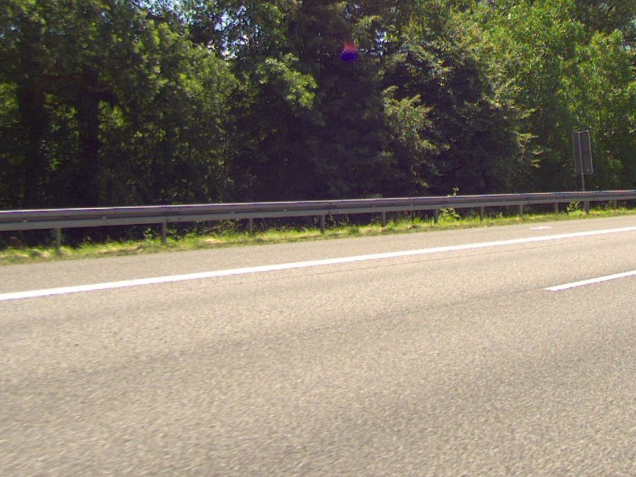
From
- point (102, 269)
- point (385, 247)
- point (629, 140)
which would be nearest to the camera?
point (102, 269)

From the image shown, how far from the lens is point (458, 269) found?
32.9ft

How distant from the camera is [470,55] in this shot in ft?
88.0

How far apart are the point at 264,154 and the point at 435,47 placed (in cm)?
956

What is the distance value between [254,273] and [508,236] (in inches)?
288

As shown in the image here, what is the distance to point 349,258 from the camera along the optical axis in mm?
11189

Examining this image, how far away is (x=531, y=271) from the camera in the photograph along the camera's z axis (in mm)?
9749

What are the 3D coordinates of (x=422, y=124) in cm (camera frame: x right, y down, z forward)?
(398, -415, 2545)

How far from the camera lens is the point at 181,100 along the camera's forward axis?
21.2 metres

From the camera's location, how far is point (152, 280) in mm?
9729

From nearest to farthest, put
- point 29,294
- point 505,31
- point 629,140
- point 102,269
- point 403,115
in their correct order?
1. point 29,294
2. point 102,269
3. point 403,115
4. point 505,31
5. point 629,140

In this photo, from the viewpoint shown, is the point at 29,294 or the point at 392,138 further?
the point at 392,138

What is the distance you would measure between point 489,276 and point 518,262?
1.61 meters

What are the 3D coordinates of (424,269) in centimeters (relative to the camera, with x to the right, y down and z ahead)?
(158, 43, 1010)

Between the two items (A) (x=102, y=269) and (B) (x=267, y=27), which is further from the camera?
(B) (x=267, y=27)

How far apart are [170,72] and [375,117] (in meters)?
9.16

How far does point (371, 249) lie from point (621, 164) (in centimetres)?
2517

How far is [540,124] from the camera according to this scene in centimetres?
3321

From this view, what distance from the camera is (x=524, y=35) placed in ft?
105

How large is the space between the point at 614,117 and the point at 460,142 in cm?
1521

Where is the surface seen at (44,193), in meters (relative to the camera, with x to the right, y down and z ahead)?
(-8.55, -1.38, 21.90)

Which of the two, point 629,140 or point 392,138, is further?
point 629,140

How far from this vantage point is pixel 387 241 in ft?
45.9
